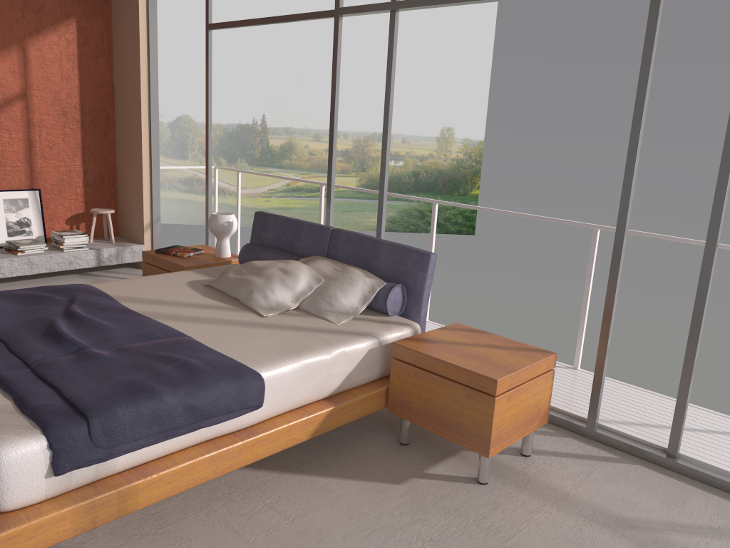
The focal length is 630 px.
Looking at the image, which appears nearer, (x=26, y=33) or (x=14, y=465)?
(x=14, y=465)

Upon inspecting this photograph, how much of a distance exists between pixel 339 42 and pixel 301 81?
19.0 m

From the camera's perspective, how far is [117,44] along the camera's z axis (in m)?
6.52

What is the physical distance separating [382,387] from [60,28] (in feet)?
16.9

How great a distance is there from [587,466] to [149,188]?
16.8 feet

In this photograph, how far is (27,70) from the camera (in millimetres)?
6058

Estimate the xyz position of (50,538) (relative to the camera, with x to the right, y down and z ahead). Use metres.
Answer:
(-1.06, 0.89, 2.14)

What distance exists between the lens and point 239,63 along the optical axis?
73.0 ft

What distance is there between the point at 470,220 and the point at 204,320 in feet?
71.7

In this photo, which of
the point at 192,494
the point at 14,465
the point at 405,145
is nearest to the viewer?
the point at 14,465

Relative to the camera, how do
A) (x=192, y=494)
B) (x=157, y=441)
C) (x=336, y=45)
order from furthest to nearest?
(x=336, y=45) → (x=192, y=494) → (x=157, y=441)

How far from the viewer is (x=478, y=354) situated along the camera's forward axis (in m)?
3.13

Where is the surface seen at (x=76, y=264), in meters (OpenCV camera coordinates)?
(-2.82, -0.09, 6.19)

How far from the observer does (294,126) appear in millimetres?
22951

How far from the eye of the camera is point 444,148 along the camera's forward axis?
23777mm

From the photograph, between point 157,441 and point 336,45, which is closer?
point 157,441

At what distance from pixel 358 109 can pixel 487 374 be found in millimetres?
21215

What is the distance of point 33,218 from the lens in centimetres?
631

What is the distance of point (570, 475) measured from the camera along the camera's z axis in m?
3.15

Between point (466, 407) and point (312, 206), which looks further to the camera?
point (312, 206)

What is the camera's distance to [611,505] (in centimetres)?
291

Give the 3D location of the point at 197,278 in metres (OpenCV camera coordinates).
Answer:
(-1.12, 0.03, 4.24)

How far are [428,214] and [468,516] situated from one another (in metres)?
21.9
